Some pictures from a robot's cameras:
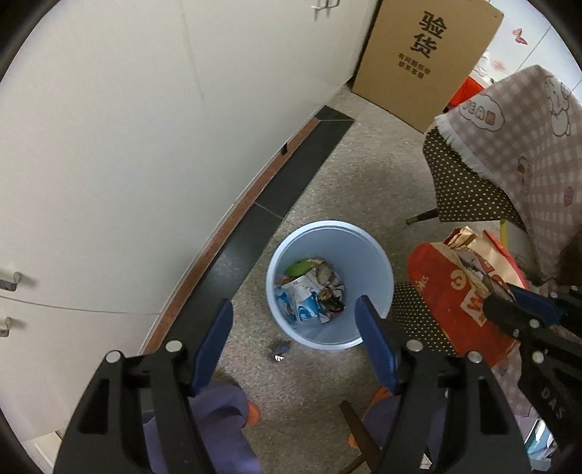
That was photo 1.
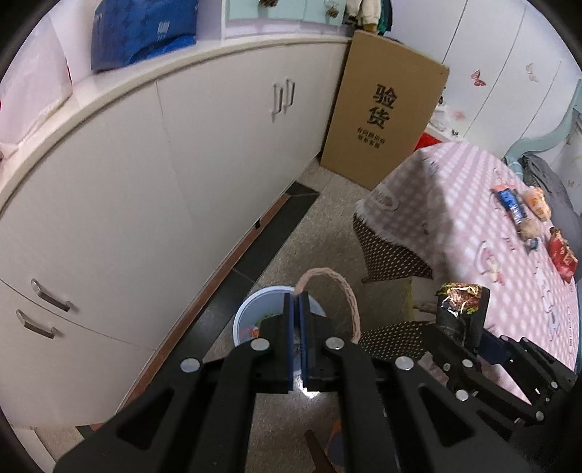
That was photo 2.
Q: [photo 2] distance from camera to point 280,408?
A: 63.1 cm.
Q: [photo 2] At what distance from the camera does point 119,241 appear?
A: 33.0 cm.
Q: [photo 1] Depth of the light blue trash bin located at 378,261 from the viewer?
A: 43.7 cm.
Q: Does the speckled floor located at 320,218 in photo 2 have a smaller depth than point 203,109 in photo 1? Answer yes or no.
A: No.
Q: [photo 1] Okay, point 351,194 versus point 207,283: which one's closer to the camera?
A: Point 207,283.
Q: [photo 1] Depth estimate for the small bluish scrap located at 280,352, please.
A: 59.8 cm.
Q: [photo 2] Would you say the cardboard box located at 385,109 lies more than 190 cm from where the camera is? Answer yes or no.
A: No.
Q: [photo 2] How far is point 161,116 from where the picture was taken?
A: 28.1 cm.
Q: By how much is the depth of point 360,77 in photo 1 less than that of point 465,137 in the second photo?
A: 30.9 cm.
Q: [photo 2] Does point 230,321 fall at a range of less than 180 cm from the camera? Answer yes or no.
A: Yes.
